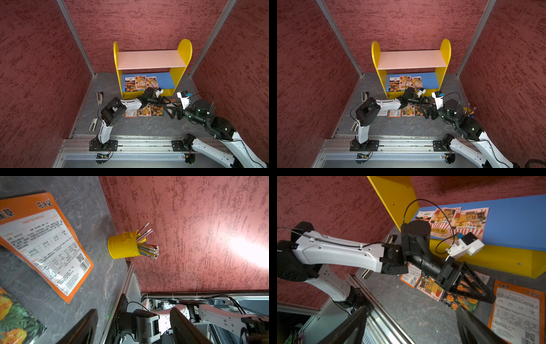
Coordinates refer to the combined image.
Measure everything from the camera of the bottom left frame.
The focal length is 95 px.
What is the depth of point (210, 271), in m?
0.53
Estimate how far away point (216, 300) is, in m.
0.61
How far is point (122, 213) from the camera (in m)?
0.46
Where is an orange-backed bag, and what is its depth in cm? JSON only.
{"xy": [43, 245], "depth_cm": 16.3}
